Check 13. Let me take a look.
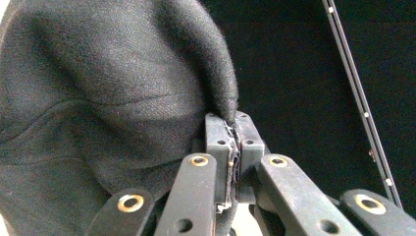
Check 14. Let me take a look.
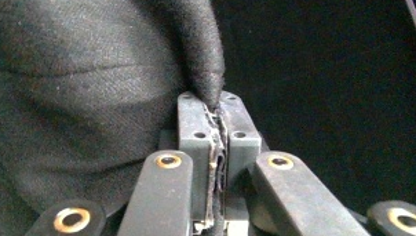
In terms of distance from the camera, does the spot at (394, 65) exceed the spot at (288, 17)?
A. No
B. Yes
A
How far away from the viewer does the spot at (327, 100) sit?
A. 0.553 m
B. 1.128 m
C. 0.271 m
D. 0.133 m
B
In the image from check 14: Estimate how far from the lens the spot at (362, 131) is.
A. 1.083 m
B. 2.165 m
A
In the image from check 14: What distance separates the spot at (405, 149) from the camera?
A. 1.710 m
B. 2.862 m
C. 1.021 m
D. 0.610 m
C
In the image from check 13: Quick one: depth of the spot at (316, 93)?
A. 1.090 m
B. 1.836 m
A
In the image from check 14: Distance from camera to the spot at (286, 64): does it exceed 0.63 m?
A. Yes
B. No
A
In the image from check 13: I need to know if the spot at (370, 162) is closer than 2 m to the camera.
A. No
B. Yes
B
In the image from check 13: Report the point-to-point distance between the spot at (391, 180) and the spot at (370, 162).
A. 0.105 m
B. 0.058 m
A
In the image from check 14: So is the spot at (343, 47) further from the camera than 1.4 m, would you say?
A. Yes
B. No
B
